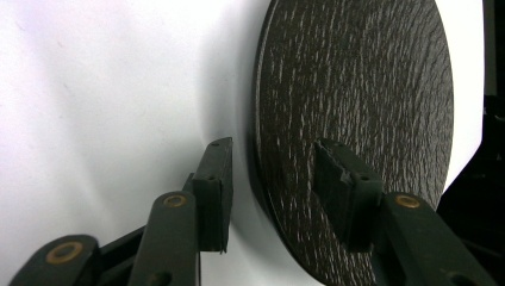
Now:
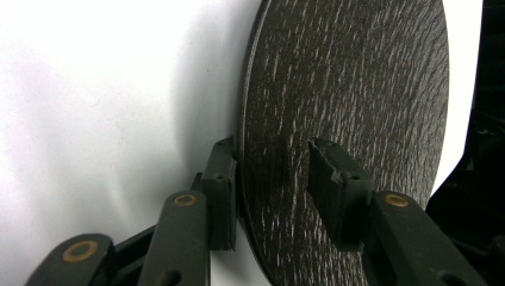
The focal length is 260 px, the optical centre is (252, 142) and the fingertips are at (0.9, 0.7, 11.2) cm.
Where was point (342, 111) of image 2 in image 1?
[346, 105]
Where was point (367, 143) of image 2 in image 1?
[374, 133]
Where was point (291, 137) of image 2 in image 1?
[300, 130]
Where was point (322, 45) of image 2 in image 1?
[321, 49]
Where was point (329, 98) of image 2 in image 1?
[332, 94]
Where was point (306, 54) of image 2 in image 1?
[307, 58]
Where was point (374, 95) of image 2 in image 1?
[376, 89]
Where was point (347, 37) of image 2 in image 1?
[343, 39]
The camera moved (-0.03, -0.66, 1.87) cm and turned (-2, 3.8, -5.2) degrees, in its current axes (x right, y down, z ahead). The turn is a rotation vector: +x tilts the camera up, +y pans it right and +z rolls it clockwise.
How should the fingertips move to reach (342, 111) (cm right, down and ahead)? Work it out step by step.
Match in image 1: (346, 105)
Lens distortion: small
Without the rotation = (346, 105) rotated by (2, -3.8, 5.2) degrees = (331, 104)
Parallax in x = 331 - 342 = -11 px
Pixels from centre = 331 - 252 = 79 px
Depth = (focal length · move right - pixels from centre · move ahead) / parallax = (260 · (-0.03) - 79 · 1.87) / (-11) = (-7.8 - 147.73) / (-11) = -155.53 / (-11) = 14.1 cm
Right of the camera = (x - centre x) · depth / focal length = (342 - 252) · 14.1 / 260 = 4.9 cm
Down from the camera = (y - centre y) · depth / focal length = (111 - 142) · 14.1 / 260 = -1.7 cm
From the fingertips = (right, down, depth) - fingertips = (4.9, -1.7, 14.1) - (0.9, 0.7, 11.2) = (4.0, -2.4, 2.9) cm
Is that point where the fingertips would close? no
